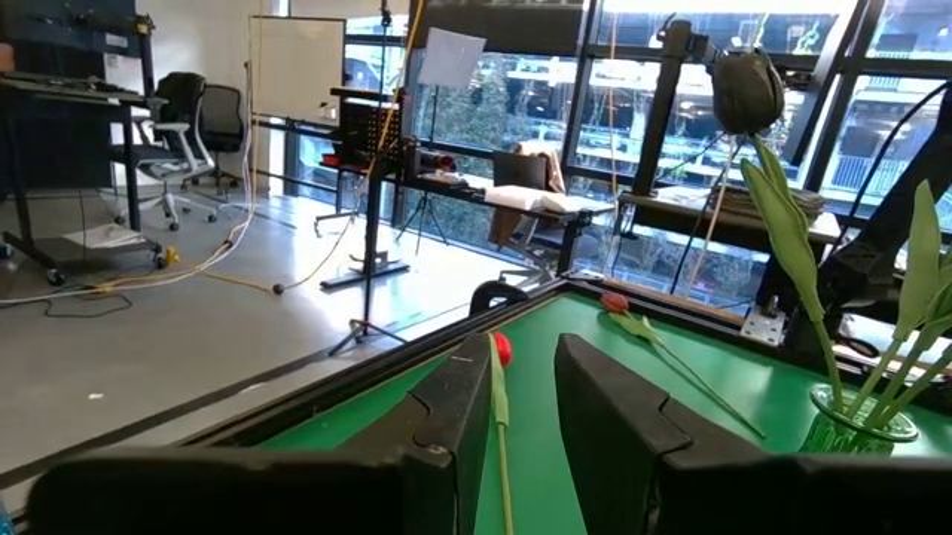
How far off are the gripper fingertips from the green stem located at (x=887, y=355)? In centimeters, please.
27.9 cm
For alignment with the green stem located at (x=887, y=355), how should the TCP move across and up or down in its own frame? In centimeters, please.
22.3 cm right, then 8.3 cm down
